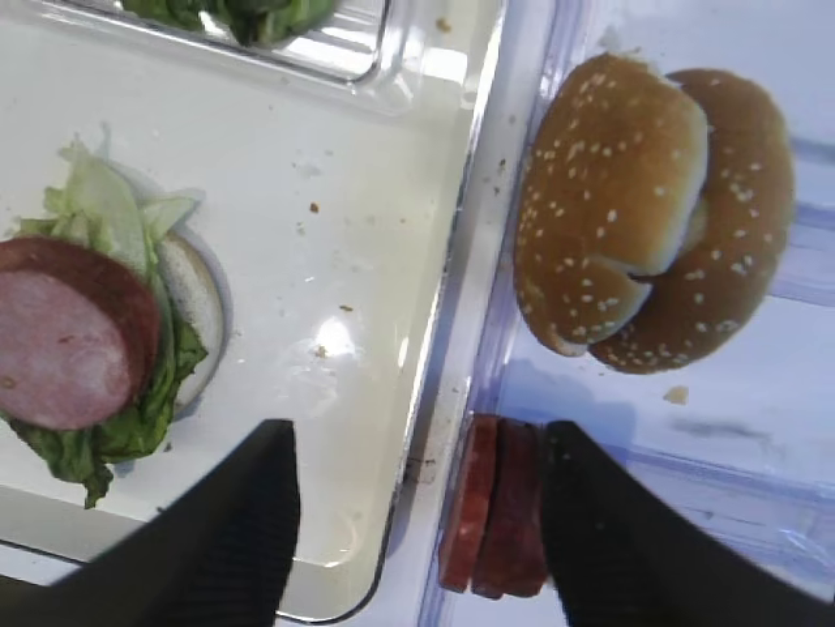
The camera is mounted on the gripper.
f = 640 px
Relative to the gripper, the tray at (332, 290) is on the left.
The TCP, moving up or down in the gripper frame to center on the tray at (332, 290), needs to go 1.0 inches down.
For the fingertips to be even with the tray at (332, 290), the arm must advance 5.4 inches.
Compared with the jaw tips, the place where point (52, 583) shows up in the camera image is lower.
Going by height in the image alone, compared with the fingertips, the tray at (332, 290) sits higher.
